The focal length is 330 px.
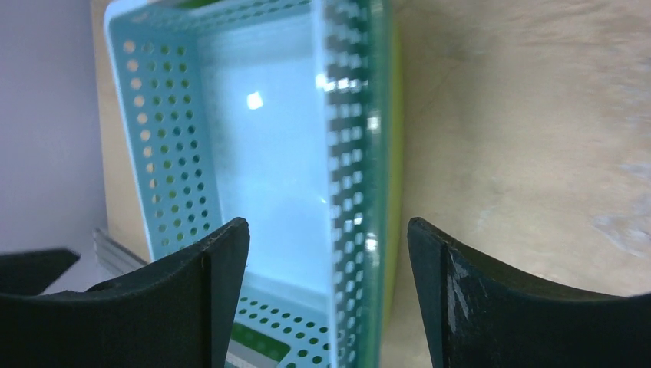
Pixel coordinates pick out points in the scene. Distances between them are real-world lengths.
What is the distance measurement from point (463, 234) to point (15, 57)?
28.24 inches

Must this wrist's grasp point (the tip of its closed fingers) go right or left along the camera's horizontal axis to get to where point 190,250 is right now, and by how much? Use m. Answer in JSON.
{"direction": "left", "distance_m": 0.042}

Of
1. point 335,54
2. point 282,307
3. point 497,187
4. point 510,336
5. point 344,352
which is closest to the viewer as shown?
point 510,336

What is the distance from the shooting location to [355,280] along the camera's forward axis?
215 millimetres

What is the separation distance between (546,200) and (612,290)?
0.069 meters

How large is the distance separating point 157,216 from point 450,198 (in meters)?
0.267

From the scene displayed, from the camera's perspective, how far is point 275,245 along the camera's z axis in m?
0.345

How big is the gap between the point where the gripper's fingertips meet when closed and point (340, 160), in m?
0.051

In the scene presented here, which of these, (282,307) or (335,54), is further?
(282,307)

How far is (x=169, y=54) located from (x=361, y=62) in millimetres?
215

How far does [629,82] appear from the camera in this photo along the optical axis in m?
0.193

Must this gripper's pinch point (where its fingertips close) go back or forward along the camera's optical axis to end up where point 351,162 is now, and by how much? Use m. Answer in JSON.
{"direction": "forward", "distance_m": 0.046}

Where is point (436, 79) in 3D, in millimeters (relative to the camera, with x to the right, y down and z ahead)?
(81, -85, 256)

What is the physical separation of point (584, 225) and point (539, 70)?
106 millimetres

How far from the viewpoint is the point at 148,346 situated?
6.8 centimetres

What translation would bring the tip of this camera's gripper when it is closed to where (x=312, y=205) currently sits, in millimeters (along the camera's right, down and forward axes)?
(-16, 0, 159)

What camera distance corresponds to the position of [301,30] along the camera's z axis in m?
0.272

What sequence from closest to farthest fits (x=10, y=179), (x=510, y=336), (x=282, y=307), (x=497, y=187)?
(x=510, y=336) → (x=497, y=187) → (x=282, y=307) → (x=10, y=179)

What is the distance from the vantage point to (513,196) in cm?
23.8

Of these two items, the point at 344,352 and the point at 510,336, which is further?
the point at 344,352

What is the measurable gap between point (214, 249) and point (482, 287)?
0.077 meters

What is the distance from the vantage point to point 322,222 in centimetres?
30.8

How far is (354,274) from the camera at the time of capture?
212 millimetres

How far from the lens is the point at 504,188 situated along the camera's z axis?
241 mm

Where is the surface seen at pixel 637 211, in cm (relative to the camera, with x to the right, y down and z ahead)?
(18.6, 1.3, 20.1)

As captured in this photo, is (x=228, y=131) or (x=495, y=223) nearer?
(x=495, y=223)

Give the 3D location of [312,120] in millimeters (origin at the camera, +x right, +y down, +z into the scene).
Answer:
(-17, -60, 288)
